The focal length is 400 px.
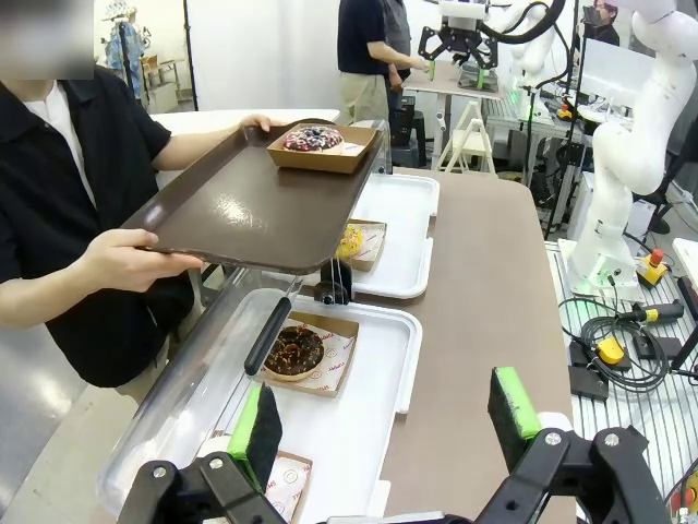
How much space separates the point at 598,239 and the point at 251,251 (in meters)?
0.825

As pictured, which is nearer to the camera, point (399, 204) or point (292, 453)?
point (292, 453)

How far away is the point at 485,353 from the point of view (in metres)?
0.582

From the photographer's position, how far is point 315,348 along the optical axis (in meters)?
0.563

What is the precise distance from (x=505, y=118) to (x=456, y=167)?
43.2 centimetres

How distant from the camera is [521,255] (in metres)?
0.770

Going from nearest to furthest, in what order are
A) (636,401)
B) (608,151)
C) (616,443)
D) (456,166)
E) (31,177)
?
(616,443), (31,177), (636,401), (608,151), (456,166)

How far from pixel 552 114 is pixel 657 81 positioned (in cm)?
173.6

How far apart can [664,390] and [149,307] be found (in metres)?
1.075

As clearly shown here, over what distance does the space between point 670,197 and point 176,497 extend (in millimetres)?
4120

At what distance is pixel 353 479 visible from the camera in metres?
0.428

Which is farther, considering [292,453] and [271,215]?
[271,215]

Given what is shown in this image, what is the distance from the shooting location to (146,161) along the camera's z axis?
1.995 ft

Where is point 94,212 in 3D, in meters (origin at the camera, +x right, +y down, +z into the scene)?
(-0.378, -0.083, 0.502)

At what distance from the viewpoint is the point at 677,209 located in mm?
2622

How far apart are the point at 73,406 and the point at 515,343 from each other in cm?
183.6

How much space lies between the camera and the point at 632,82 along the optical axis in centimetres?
161.8

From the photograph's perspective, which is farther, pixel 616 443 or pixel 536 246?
pixel 536 246

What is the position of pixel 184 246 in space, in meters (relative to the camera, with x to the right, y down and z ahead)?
(-0.197, -0.026, 0.450)

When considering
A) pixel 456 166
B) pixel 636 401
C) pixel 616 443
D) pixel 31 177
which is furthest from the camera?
pixel 456 166

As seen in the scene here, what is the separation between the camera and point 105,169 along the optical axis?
510 mm

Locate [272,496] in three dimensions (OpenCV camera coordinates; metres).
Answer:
(-0.089, 0.268, 0.405)

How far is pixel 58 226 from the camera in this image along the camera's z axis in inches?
17.53
